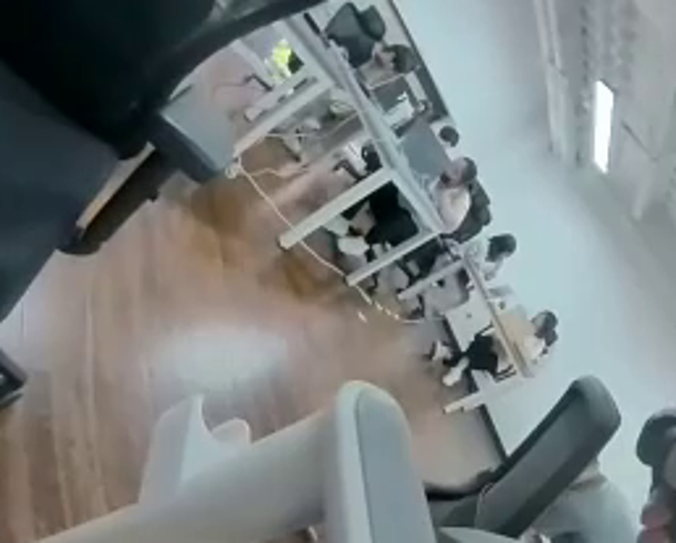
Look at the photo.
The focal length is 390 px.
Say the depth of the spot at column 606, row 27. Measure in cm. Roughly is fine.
293 cm
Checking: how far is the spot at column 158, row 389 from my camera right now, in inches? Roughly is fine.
40 in
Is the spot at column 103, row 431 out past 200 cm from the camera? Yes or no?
no
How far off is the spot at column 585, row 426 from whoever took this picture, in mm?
466 mm
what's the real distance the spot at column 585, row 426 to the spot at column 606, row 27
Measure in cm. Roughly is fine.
412 cm
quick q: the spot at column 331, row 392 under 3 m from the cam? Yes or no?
yes
